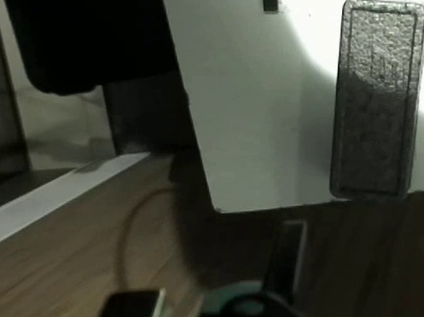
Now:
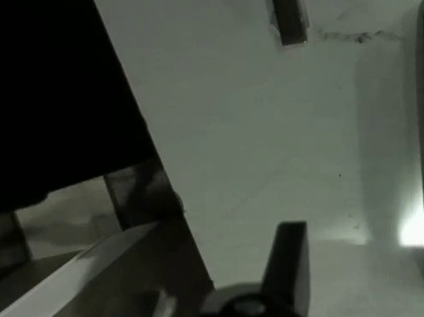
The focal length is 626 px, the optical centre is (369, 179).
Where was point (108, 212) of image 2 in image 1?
[106, 138]
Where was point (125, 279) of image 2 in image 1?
[116, 191]
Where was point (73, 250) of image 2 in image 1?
[70, 166]
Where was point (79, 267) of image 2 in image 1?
[73, 180]
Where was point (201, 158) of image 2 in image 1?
[206, 72]
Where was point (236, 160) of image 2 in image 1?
[227, 76]
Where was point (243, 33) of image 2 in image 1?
[242, 1]
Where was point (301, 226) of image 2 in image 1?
on the gripper
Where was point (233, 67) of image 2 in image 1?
[233, 20]
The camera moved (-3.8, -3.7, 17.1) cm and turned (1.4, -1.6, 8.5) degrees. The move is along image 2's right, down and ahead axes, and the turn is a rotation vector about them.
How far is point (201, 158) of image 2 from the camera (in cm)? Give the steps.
Match in image 1: (206, 72)
Lens distortion: small
Corrected for the turn = (206, 72) rotated by (-1.4, 1.6, -8.5) degrees = (212, 112)
Parallax in y = 112 - 158 = -46 px
Pixels from centre = 112 - 179 = -67 px
Depth = (focal length * move down - pixels from centre * move ahead) / parallax = (626 * (-3.7) - (-67) * 17.1) / (-46) = (-2316.2 - (-1145.7)) / (-46) = -1170.5 / (-46) = 25.4 cm
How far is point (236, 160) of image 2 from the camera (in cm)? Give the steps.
Match in image 1: (227, 76)
Lens distortion: small
Corrected for the turn = (227, 76) rotated by (-1.4, 1.6, -8.5) degrees = (233, 113)
Parallax in y = 113 - 160 = -47 px
Pixels from centre = 113 - 179 = -66 px
Depth = (focal length * move down - pixels from centre * move ahead) / parallax = (626 * (-3.7) - (-66) * 17.1) / (-47) = (-2316.2 - (-1128.6)) / (-47) = -1187.6 / (-47) = 25.3 cm
